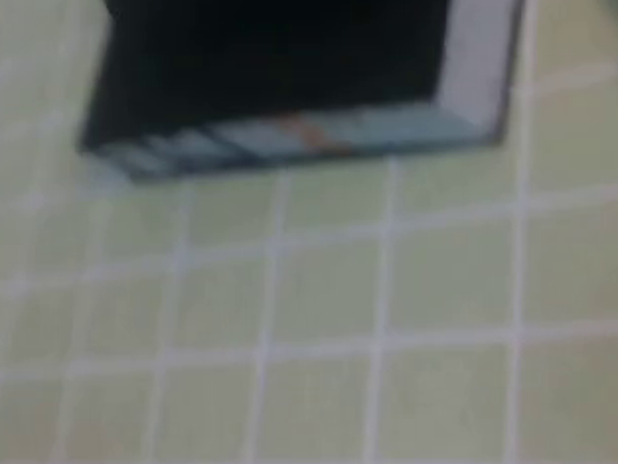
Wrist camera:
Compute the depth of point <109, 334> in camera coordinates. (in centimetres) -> around 54.6 cm
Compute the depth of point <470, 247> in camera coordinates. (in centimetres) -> around 42.6 cm
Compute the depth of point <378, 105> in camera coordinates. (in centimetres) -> around 39.0 cm
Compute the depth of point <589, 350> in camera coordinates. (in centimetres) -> around 38.0 cm
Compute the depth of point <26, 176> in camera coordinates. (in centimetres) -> around 65.3 cm
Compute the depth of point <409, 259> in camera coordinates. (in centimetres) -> around 44.3 cm
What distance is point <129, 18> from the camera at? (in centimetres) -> around 47.4 cm
